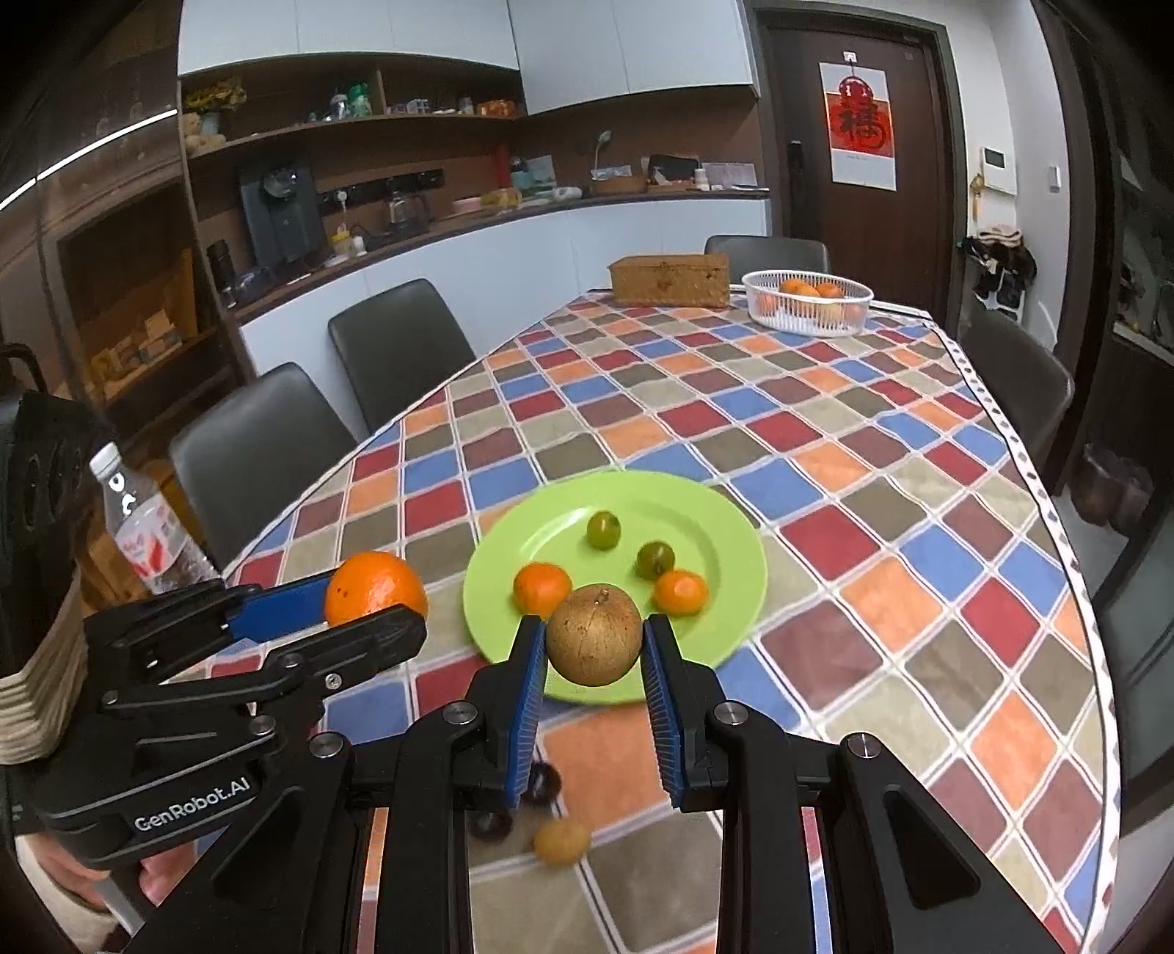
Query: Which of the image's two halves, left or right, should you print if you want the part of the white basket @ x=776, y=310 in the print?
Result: right
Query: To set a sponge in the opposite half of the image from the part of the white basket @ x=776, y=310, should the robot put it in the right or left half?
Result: left
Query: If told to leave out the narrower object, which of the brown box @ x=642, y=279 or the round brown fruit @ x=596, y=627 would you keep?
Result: the brown box
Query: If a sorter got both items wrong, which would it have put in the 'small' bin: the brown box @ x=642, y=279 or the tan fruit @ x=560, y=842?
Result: the brown box
